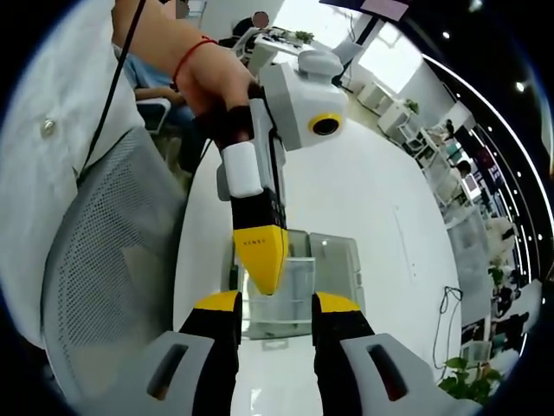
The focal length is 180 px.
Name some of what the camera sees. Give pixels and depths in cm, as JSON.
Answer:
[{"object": "box", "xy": [338, 260], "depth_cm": 31.4}]

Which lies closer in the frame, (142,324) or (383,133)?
(142,324)

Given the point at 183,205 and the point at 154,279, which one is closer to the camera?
the point at 154,279

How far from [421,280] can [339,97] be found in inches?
23.60

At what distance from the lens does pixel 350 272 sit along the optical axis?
313mm

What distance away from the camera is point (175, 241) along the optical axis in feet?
0.87

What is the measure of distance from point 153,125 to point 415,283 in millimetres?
1300

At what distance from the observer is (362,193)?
479 mm

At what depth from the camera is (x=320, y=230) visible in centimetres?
36.1

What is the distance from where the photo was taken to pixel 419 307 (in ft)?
1.20

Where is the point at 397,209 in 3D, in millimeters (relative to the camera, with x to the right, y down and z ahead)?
(408, -10, 528)

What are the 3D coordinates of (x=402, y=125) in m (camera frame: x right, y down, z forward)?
(2.382, -1.664, 2.626)

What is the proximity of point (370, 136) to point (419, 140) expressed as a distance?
2.88 meters

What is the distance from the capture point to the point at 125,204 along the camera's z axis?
16.5 centimetres

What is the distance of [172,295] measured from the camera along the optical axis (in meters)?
0.23

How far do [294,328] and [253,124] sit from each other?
0.27 m

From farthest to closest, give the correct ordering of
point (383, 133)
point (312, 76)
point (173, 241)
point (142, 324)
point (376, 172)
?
point (383, 133), point (376, 172), point (173, 241), point (142, 324), point (312, 76)

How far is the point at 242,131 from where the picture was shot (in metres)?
0.11
